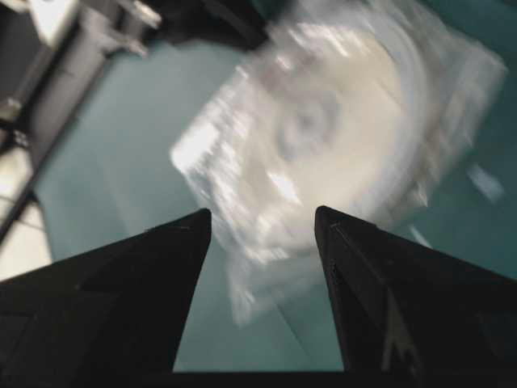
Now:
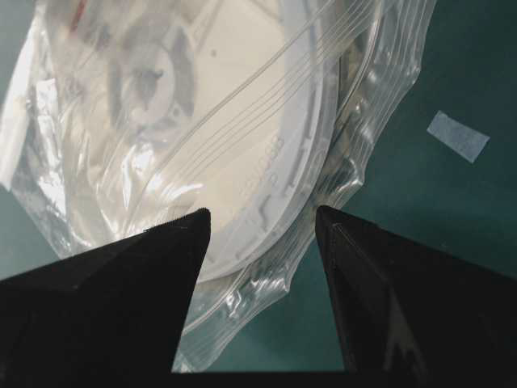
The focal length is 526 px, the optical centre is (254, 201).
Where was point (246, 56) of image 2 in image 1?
[373, 116]
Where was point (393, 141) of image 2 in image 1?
[449, 180]
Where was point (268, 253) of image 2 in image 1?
hidden
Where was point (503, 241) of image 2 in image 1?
[500, 245]
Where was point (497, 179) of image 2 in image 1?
[504, 209]
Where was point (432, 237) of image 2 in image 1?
[459, 238]
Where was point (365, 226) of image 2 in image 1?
on the gripper
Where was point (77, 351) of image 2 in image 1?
on the gripper
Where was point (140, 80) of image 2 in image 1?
[299, 119]
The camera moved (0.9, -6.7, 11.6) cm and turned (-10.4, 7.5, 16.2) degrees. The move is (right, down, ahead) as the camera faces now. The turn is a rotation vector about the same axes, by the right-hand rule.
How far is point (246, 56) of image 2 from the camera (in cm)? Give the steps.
Match in image 1: (373, 116)
Lens distortion: small
Corrected for the turn = (373, 116) rotated by (10.4, -7.5, -16.2) degrees = (264, -4)
Shift in y = -4 - 56 = -60 px
Pixels from centre = -4 - 201 = -205 px
Depth = (focal length * move down - pixels from centre * move ahead) / shift = (526 * (-6.7) - (-205) * 11.6) / (-60) = (-3524.2 - (-2378)) / (-60) = -1146.2 / (-60) = 19.1 cm
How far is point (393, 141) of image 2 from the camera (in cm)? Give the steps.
Match in image 1: (449, 180)
Lens distortion: small
Corrected for the turn = (449, 180) rotated by (10.4, -7.5, -16.2) degrees = (353, 42)
Shift in y = 42 - 141 = -99 px
Pixels from centre = 42 - 201 = -159 px
Depth = (focal length * move down - pixels from centre * move ahead) / shift = (526 * (-6.7) - (-159) * 11.6) / (-99) = (-3524.2 - (-1844.4)) / (-99) = -1679.8 / (-99) = 17.0 cm
